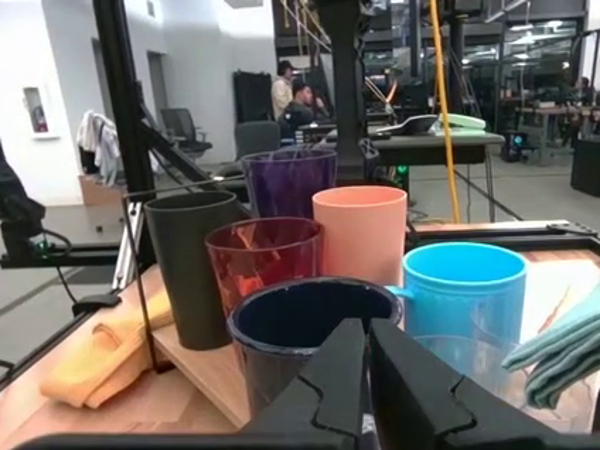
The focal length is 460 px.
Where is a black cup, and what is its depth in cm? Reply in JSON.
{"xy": [184, 217], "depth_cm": 36.8}
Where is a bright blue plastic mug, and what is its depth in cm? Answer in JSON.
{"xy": [462, 292], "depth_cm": 29.3}
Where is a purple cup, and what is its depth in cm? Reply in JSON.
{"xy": [295, 171], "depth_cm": 40.1}
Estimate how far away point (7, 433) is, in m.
0.39
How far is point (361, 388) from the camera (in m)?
0.07
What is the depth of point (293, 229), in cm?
37.3
